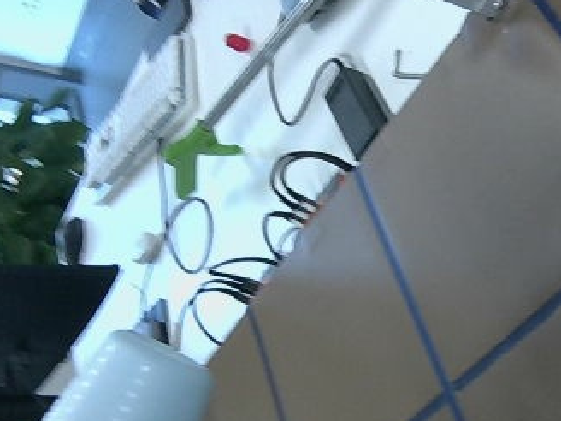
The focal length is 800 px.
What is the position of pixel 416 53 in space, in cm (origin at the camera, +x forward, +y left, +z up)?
(80.5, -13.9, 16.0)

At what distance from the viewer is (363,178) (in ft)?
2.428

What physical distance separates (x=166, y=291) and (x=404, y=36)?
63.7 cm

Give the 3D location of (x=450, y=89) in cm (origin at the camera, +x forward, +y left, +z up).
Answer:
(64.6, -14.0, 10.0)

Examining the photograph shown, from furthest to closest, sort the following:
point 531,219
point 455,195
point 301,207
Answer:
point 301,207 → point 455,195 → point 531,219

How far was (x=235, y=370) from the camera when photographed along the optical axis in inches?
36.36

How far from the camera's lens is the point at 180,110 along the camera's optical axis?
4.165 feet

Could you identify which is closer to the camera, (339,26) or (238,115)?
(339,26)

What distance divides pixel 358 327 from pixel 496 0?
0.315 metres

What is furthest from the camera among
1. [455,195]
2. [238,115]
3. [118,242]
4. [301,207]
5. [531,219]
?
[118,242]

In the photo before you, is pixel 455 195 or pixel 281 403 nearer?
pixel 455 195

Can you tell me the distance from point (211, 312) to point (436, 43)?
1.677 feet

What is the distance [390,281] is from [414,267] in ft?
0.111

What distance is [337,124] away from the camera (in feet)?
2.837

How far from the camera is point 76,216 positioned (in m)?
1.714

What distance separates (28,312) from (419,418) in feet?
2.088

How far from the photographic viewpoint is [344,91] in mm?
864

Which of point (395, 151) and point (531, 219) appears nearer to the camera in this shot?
point (531, 219)

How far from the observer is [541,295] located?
0.546m

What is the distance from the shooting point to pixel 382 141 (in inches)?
28.38

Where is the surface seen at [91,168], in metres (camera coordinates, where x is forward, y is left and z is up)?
(1.579, 0.358, 0.080)

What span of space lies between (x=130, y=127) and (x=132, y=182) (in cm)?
10.7

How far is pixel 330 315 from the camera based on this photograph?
76.8cm
